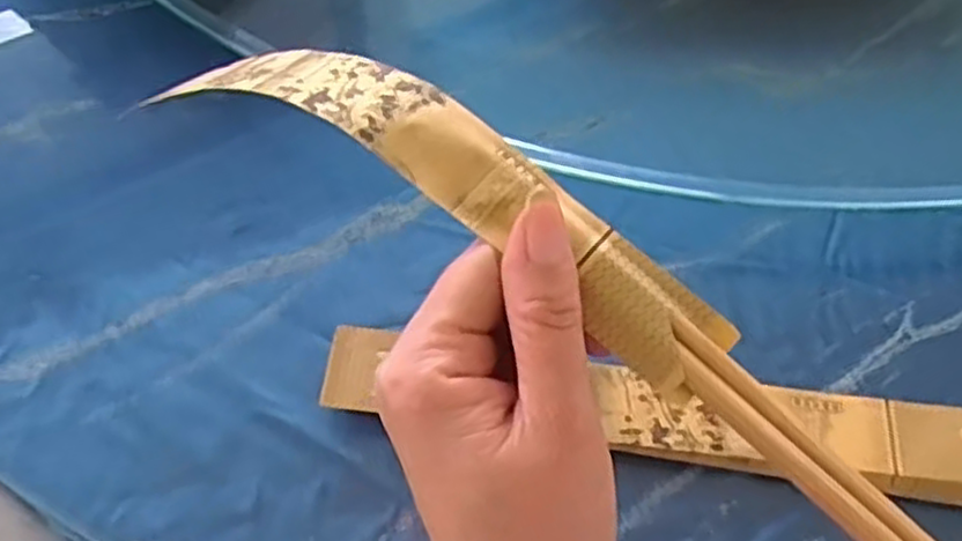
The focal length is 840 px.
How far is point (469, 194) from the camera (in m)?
0.230
